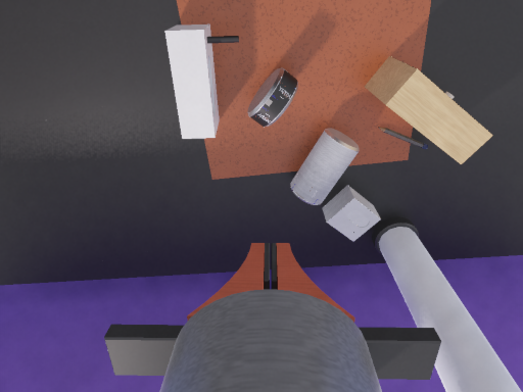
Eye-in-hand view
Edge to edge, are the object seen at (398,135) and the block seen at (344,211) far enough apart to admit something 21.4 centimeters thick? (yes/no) no
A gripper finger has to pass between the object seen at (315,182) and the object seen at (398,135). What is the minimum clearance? approximately 4.8 centimeters
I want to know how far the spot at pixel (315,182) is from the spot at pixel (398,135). approximately 17.0 centimeters
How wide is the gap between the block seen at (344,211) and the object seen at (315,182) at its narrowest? approximately 3.6 centimeters
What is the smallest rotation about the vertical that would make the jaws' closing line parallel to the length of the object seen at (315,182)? approximately 62°
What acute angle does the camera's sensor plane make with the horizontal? approximately 32°
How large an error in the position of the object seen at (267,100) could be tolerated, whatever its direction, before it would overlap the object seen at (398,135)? approximately 16.9 centimeters
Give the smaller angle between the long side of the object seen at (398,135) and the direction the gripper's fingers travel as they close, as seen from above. approximately 23°
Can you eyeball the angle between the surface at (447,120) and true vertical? approximately 90°
